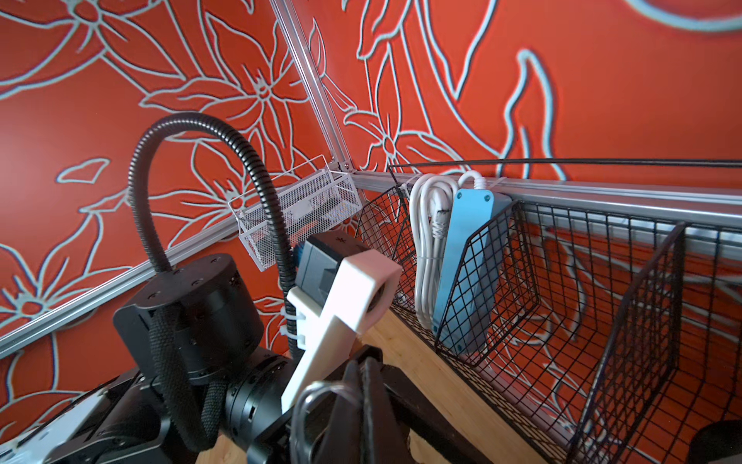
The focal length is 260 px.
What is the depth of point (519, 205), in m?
0.261
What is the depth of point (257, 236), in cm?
52.3
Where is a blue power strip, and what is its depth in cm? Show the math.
Pixel: (477, 205)
Opposite edges: (456, 353), (485, 190)
Size in the image = √((485 − 456)² + (353 − 190)²) = 166 px
Real size ≈ 15.8 cm
Depth = focal length × real size / size in the image = 260 × 15.8 / 166 = 24.7 cm
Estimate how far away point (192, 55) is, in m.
0.532
